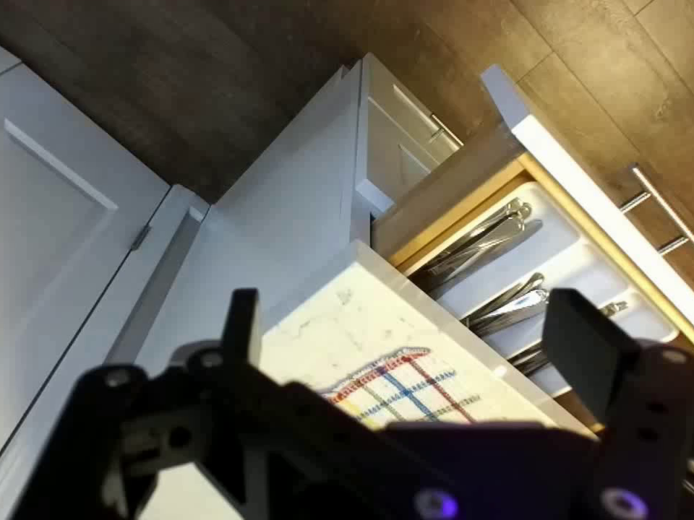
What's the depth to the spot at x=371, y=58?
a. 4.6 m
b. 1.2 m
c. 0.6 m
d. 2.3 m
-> b
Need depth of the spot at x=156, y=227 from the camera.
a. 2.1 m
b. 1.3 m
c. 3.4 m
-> b
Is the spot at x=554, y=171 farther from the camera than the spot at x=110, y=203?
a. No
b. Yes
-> a
